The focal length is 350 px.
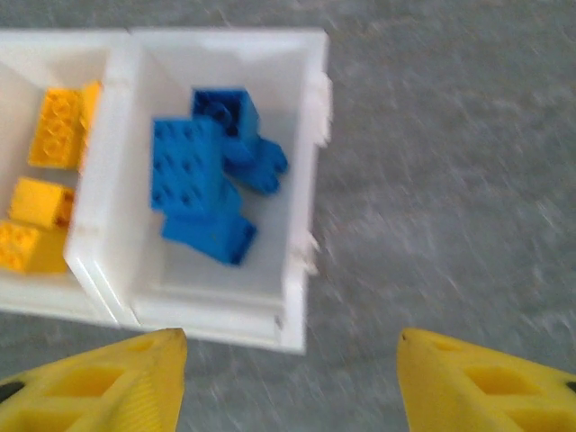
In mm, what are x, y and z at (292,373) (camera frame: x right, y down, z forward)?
(0, 108, 237)

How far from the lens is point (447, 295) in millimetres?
233

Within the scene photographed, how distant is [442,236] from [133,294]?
20.6 centimetres

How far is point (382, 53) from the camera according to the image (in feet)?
0.896

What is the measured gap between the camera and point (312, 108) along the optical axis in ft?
0.616

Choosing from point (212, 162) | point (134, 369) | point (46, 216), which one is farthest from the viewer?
point (46, 216)

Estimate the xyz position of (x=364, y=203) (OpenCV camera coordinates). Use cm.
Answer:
(5.3, -0.7, 25.2)

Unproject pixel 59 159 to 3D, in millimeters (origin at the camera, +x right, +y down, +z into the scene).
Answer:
(-177, -41, 266)

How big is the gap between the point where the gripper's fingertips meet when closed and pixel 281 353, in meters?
0.159

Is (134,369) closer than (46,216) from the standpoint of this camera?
Yes

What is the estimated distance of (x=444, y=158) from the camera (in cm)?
25.1

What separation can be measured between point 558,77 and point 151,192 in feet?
0.941

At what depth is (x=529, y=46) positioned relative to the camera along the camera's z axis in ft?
0.849

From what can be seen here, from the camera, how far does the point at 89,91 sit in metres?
0.233

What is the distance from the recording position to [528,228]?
23.4 centimetres

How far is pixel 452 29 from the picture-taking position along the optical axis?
0.269 meters

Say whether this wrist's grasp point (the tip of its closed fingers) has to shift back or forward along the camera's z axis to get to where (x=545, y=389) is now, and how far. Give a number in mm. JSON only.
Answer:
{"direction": "back", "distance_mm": 32}

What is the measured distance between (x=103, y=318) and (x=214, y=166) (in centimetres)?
12.8

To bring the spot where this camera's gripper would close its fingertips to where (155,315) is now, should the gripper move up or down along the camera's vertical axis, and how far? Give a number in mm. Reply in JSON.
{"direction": "down", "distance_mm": 28}

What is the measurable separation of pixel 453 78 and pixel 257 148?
0.159 metres

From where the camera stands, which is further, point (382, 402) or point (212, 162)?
point (382, 402)

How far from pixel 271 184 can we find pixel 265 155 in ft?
0.066

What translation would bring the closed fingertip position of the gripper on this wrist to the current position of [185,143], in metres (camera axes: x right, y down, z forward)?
(-0.053, -0.070, 0.083)

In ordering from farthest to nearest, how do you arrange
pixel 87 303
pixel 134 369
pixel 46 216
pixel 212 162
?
1. pixel 46 216
2. pixel 87 303
3. pixel 212 162
4. pixel 134 369

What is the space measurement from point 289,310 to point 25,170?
23.8 centimetres

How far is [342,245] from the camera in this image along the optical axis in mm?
249

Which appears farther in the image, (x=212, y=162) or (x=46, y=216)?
(x=46, y=216)
